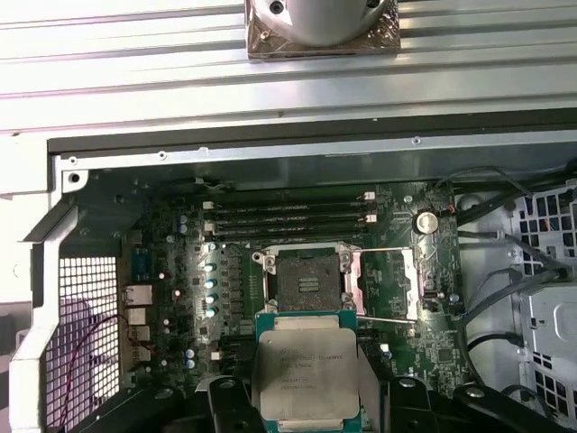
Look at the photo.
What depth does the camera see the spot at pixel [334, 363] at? 156 millimeters
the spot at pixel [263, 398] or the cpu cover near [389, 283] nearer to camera the spot at pixel [263, 398]
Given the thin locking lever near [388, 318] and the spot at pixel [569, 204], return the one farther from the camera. the thin locking lever near [388, 318]
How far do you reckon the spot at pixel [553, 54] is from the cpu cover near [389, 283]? 293 millimeters
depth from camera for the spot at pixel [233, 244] 339 millimeters
